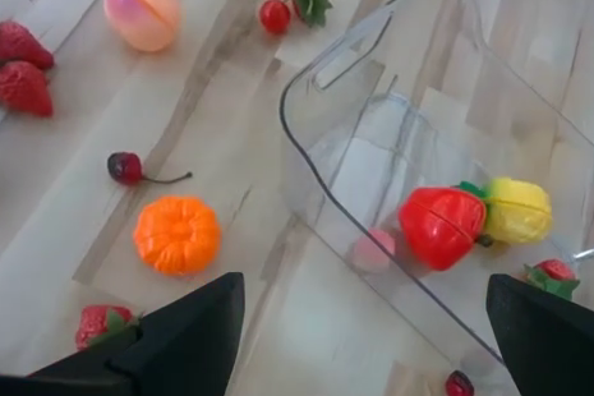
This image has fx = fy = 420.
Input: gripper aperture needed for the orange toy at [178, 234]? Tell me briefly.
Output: About 5.1 centimeters.
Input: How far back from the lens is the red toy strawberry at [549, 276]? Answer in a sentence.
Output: Its depth is about 31.0 centimeters.
